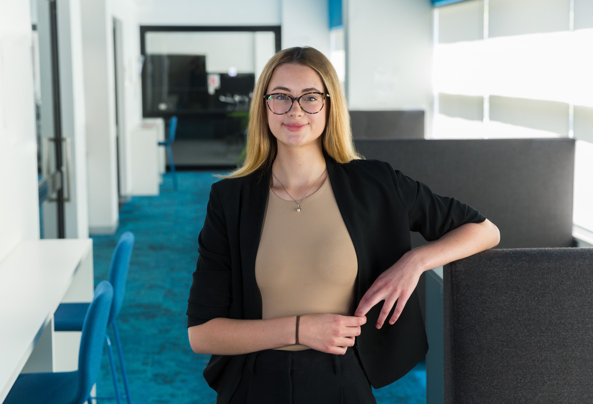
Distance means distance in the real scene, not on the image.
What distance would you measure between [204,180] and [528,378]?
874 cm

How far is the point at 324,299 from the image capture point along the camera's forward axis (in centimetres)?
133

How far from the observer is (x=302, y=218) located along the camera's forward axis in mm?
1358

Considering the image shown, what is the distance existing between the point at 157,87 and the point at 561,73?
8188 millimetres

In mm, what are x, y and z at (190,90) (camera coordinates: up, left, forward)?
(1974, 1886, 10555)

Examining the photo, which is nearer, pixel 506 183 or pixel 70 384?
pixel 70 384

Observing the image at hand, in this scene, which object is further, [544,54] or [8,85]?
[544,54]

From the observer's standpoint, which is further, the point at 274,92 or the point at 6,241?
the point at 6,241

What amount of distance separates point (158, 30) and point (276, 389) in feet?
31.9

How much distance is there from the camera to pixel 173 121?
9.25 metres

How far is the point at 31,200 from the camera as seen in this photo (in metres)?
3.20

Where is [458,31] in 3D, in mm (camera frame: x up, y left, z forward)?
(1521, -1443, 5297)

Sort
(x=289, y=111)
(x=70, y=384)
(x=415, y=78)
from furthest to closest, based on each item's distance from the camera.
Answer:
1. (x=415, y=78)
2. (x=70, y=384)
3. (x=289, y=111)

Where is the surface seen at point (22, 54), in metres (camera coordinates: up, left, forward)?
(0.78, 1.45, 3.15)

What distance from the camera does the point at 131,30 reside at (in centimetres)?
912

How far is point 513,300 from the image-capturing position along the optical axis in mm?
1265

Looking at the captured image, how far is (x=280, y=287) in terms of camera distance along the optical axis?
52.0 inches

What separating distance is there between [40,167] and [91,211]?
1.96m

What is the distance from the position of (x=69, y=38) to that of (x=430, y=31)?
3482mm

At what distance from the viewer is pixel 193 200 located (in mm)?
8086

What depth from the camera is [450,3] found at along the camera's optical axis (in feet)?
17.9

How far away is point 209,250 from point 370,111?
3941 mm

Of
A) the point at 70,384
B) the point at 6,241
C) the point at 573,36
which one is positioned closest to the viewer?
the point at 70,384
